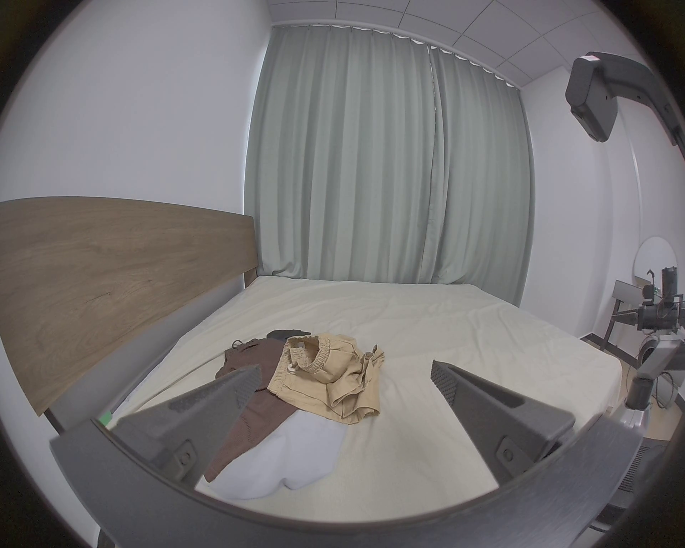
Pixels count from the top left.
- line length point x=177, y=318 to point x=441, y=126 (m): 2.178
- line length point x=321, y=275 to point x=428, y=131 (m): 1.564
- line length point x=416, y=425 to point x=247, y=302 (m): 0.905
